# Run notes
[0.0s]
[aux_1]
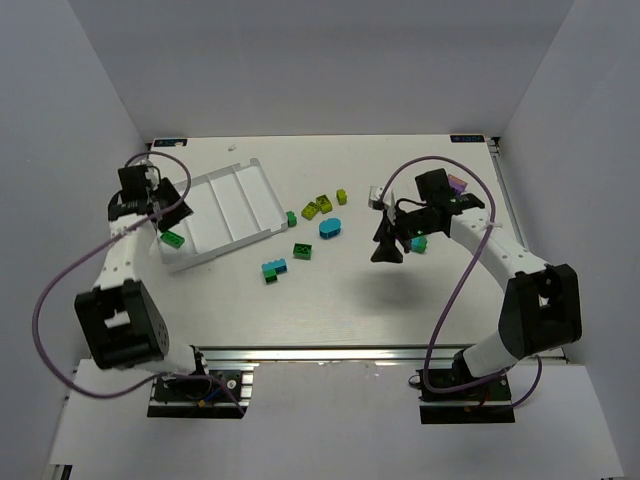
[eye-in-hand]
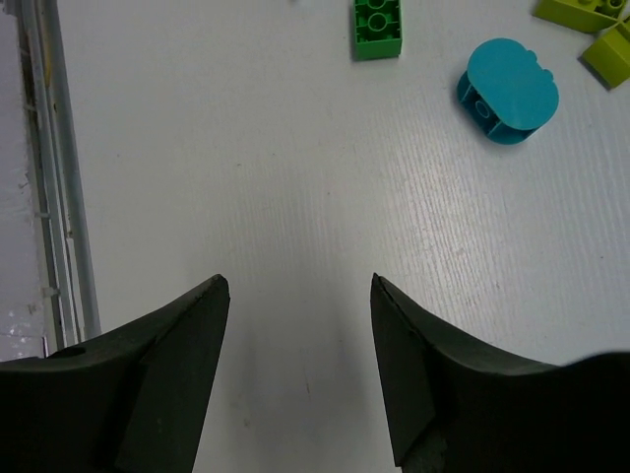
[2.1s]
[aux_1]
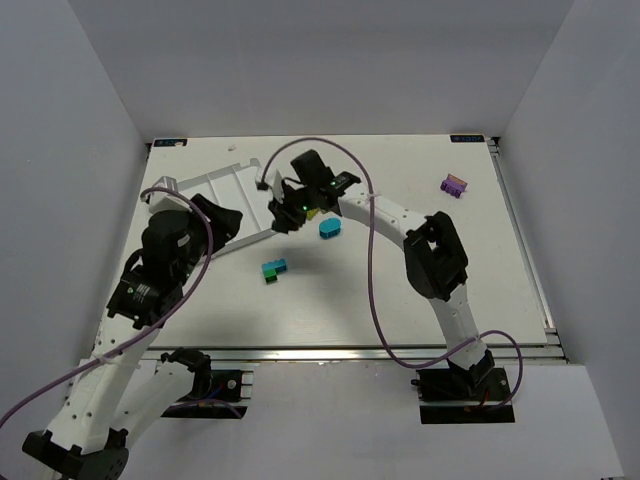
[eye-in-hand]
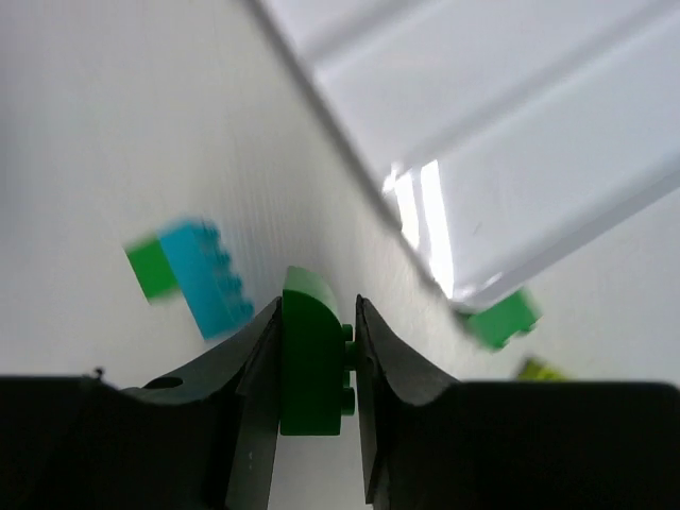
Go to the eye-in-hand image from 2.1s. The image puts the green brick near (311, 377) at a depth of 124 millimetres.
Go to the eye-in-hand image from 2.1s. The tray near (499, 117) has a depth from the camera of 242 millimetres.
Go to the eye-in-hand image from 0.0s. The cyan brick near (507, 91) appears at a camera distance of 236 millimetres.
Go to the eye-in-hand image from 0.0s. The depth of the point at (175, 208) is 298 millimetres.
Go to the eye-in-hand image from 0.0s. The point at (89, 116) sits 315 millimetres from the camera.
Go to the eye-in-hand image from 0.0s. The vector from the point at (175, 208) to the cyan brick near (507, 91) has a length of 245 millimetres.
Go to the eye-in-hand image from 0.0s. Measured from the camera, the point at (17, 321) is 307 millimetres away.
